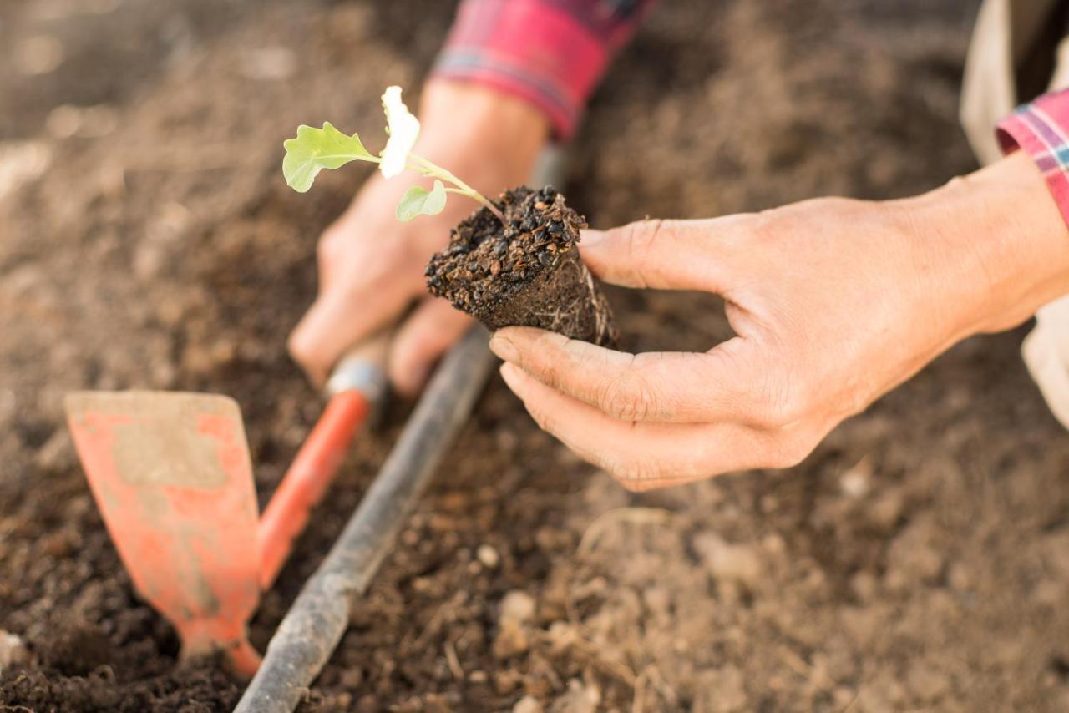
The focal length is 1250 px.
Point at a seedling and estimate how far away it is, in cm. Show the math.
Position in the image: (484, 244)
Edges: (298, 128), (615, 331)
Apparent size = √((615 − 298)² + (331 − 128)²) = 376 px
True size ≈ 10.0 cm
Depth = focal length × true size ÷ apparent size = 1250 × 10.0 ÷ 376 = 33.2 cm
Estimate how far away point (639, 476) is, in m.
0.36
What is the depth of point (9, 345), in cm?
48.6
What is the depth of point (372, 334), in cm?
47.4
